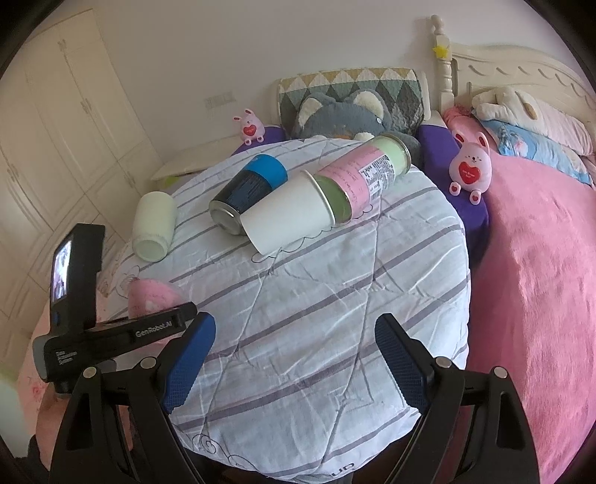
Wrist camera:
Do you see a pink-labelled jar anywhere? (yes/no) Yes.
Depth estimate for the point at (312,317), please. It's 199 mm away.
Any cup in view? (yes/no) Yes.
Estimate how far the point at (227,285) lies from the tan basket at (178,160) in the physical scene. This photo doesn't show any tan basket.
